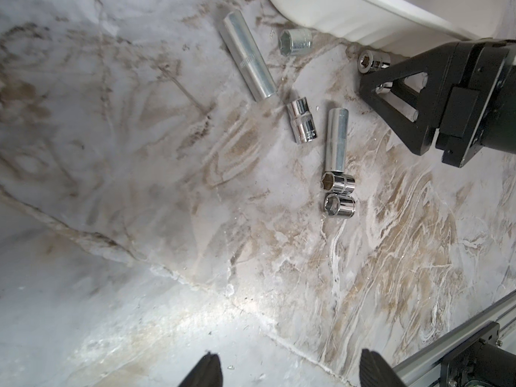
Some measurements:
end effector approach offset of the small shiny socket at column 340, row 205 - 0.13 meters
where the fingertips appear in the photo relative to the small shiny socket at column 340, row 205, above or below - below
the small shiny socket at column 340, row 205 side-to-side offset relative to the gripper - 0.04 meters to the right
